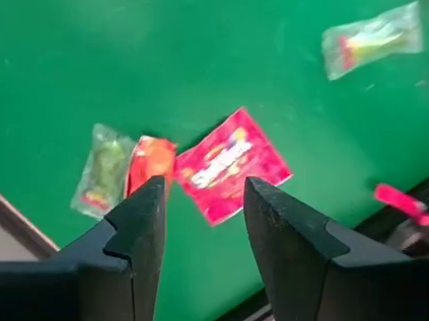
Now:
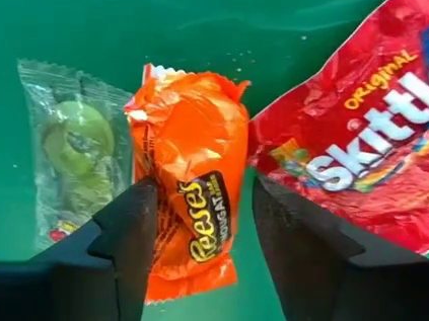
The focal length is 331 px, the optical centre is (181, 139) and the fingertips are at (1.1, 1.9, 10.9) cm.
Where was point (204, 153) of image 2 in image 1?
[160, 168]
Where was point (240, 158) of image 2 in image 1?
[171, 170]
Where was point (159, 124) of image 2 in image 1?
[147, 157]
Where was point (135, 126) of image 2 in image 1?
[138, 156]
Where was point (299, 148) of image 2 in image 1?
[191, 170]
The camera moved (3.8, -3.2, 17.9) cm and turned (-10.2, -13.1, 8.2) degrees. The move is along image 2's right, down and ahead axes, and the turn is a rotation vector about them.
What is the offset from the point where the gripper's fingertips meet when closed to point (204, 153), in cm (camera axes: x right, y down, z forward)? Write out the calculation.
Match in image 1: (160, 168)
Lens distortion: small
Without the rotation = (160, 168) rotated by (10.2, 13.1, -8.2) degrees = (236, 106)
Disparity in y = 106 - 153 = -47 px
Pixels from centre = 106 - 139 = -33 px
Depth = (focal length * move down - pixels from centre * move ahead) / disparity = (331 * (-3.2) - (-33) * 17.9) / (-47) = (-1059.2 - (-590.7)) / (-47) = -468.5 / (-47) = 10.0 cm
Right of the camera = (x - centre x) * depth / focal length = (204 - 181) * 10.0 / 331 = 0.7 cm
Down from the camera = (y - centre y) * depth / focal length = (153 - 139) * 10.0 / 331 = 0.4 cm
From the fingertips = (right, down, depth) - fingertips = (0.7, 0.4, 10.0) - (1.1, 1.9, 10.9) = (-0.4, -1.5, -0.9) cm
Would closing now pinch that exact spot? maybe
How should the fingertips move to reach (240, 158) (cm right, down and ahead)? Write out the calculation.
Match in image 1: (171, 170)
Lens distortion: too large to triangulate
Depth by eye ≈ 9.4 cm
Right of the camera = (x - centre x) * depth / focal length = (240 - 181) * 9.4 / 331 = 1.7 cm
Down from the camera = (y - centre y) * depth / focal length = (158 - 139) * 9.4 / 331 = 0.5 cm
From the fingertips = (right, down, depth) - fingertips = (1.7, 0.5, 9.4) - (1.1, 1.9, 10.9) = (0.6, -1.4, -1.5) cm
Would closing now pinch that exact spot? maybe
